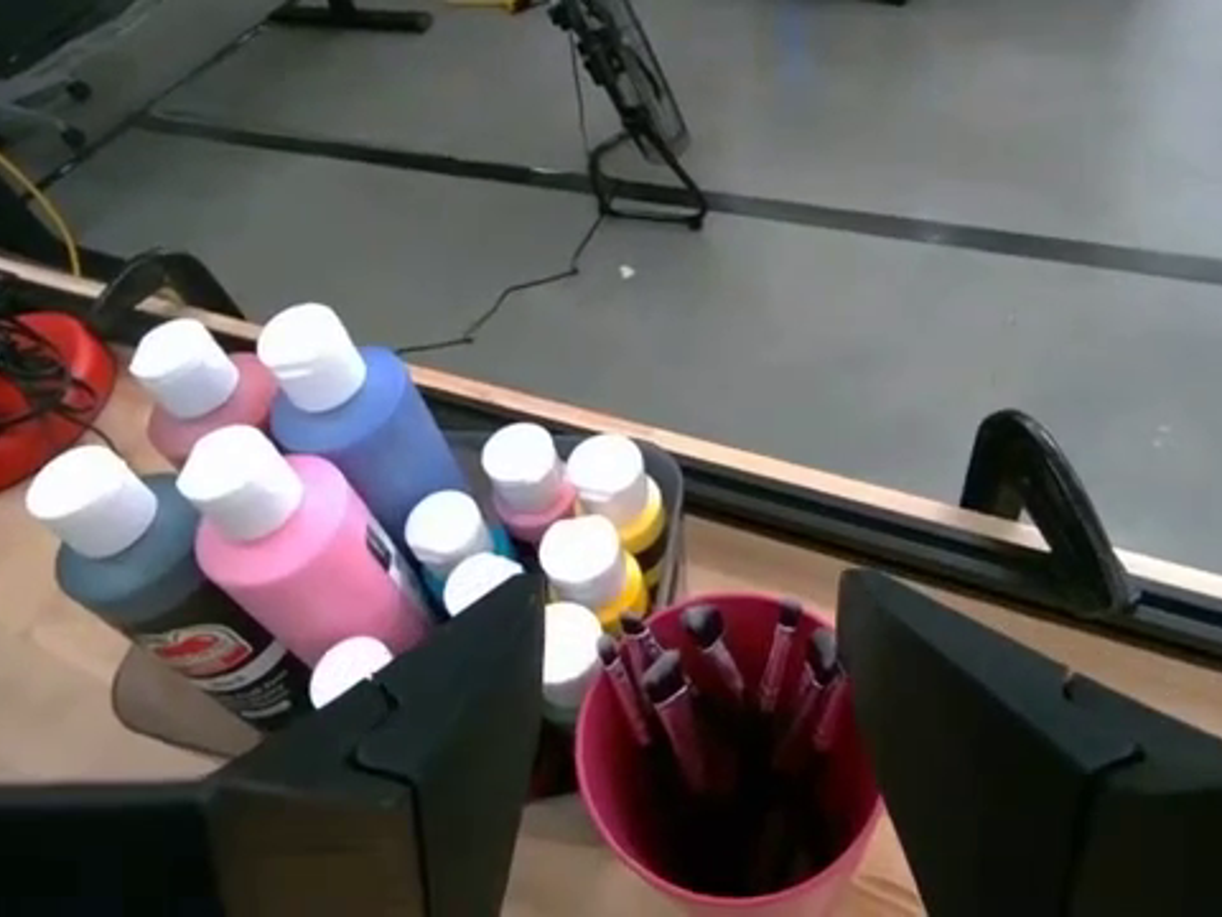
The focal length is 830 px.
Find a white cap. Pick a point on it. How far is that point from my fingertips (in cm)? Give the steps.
Where the fingertips would meet: at (708, 598), depth ≈ 10.9 cm
White cap: at (87, 497), depth ≈ 24.0 cm
Forward = object depth - fingertip depth = 24.0 - 10.9 = 13.1 cm
Right of the fingertips ≈ -16.9 cm
Down from the fingertips ≈ -0.7 cm
Distance = √(forward² + right² + down²) = √(13.1² + (-16.9)² + (-0.7)²) = 21.4 cm
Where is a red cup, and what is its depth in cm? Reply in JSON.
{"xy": [619, 778], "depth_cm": 22.3}
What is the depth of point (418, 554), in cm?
28.6
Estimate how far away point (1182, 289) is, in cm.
154.2
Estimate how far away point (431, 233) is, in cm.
208.7
